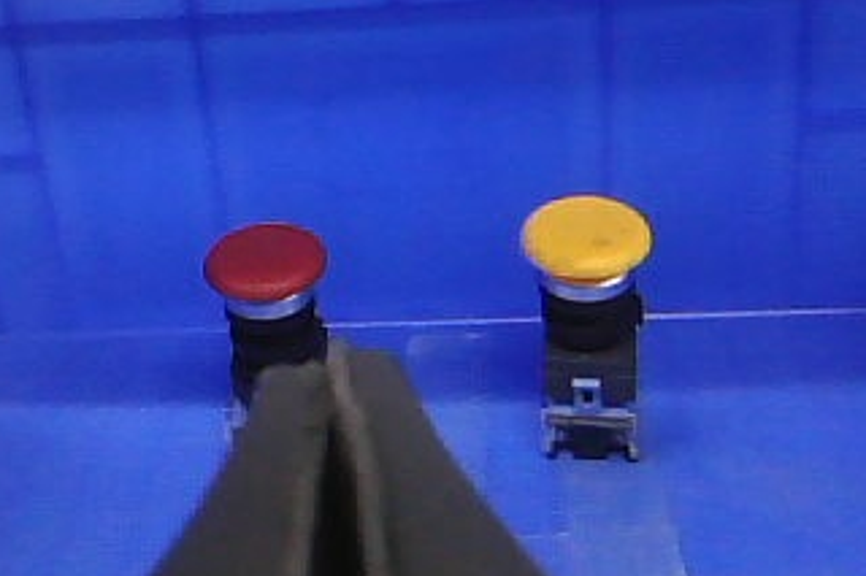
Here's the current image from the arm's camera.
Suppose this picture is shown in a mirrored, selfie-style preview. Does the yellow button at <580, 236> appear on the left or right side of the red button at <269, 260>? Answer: left
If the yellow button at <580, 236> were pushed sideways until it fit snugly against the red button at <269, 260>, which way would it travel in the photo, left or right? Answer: left
